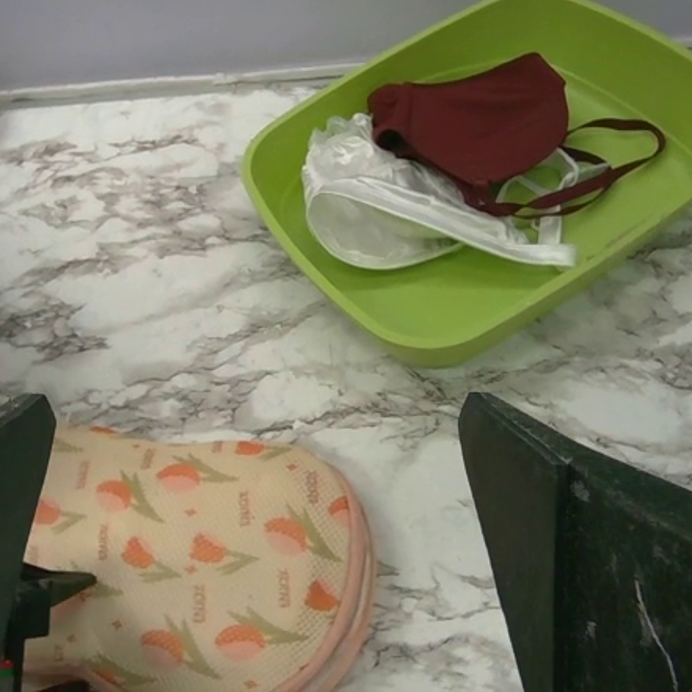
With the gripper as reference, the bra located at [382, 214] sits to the right.
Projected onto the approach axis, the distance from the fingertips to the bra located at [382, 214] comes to 32.3 cm.
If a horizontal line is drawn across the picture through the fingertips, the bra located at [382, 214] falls above it.
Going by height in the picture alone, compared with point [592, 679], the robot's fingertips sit higher.
